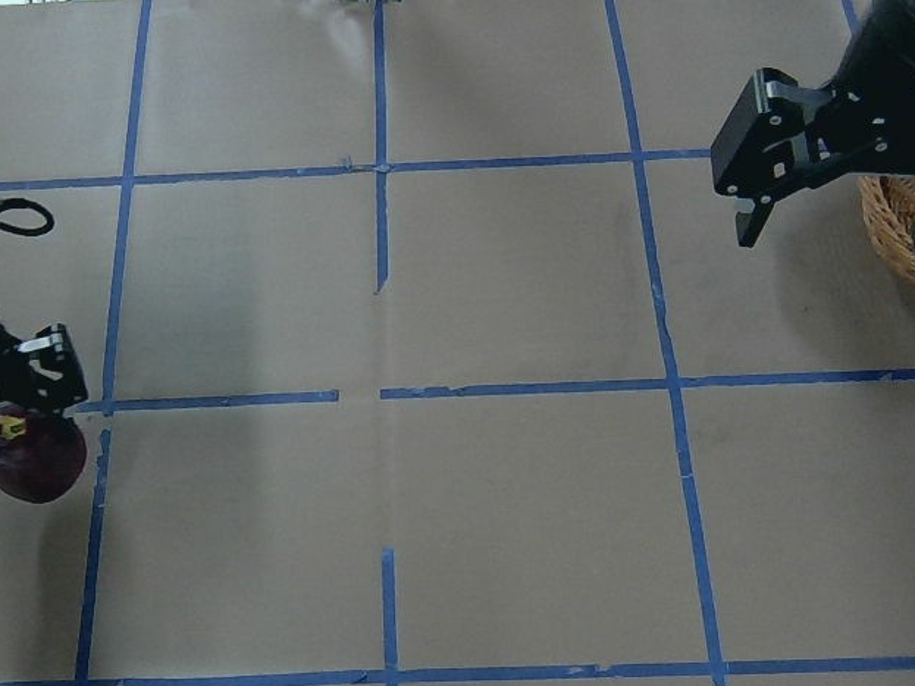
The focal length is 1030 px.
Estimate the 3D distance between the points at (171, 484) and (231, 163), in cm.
32.9
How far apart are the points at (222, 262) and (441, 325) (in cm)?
21.3
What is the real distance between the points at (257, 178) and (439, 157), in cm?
17.6
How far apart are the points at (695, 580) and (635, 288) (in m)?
0.265
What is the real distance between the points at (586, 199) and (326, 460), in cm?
34.8
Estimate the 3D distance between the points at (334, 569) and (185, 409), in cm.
19.5
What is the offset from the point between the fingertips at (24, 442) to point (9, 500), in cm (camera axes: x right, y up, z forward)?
-4.1, -5.1, 8.8
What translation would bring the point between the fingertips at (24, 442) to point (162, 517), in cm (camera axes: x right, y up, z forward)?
9.1, -6.4, 7.1
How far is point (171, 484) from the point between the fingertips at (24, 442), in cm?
13.5
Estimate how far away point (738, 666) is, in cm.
77.6
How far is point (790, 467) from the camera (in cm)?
83.5
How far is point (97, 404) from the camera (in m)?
0.898
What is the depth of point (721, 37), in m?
1.030
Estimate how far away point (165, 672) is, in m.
0.798
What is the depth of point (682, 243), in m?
0.934
